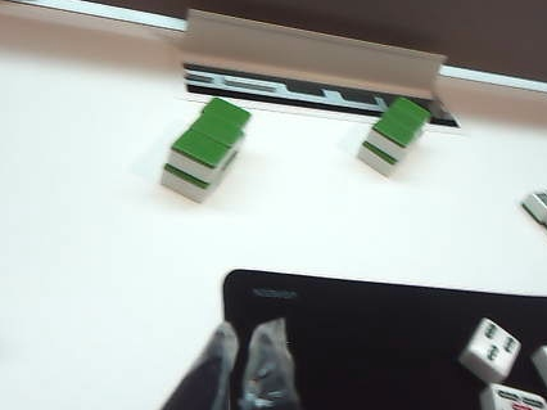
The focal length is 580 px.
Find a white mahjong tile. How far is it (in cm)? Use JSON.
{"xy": [489, 352], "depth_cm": 45.4}
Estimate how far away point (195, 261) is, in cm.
46.7
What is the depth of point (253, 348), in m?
0.416
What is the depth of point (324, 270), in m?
0.503
